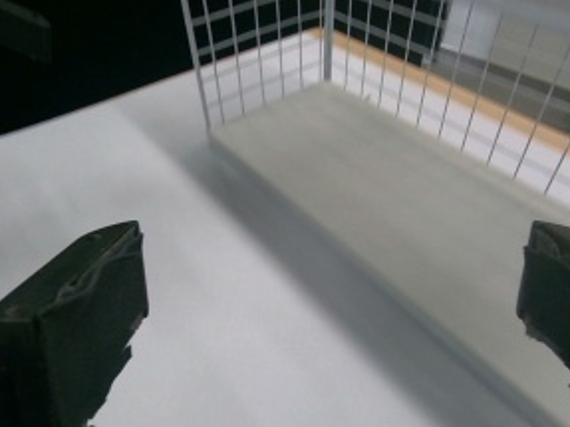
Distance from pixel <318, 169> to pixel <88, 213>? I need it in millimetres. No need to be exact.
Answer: 196 mm or so.
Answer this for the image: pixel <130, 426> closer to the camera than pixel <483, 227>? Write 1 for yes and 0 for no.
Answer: 1
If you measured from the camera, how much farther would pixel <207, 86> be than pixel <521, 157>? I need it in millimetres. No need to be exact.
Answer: 167 mm more distance.
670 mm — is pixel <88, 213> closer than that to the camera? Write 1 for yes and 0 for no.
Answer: 1
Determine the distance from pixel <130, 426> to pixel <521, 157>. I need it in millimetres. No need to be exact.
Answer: They're about 332 mm apart.
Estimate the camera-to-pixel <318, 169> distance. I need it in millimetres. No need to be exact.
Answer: 364 mm or so.
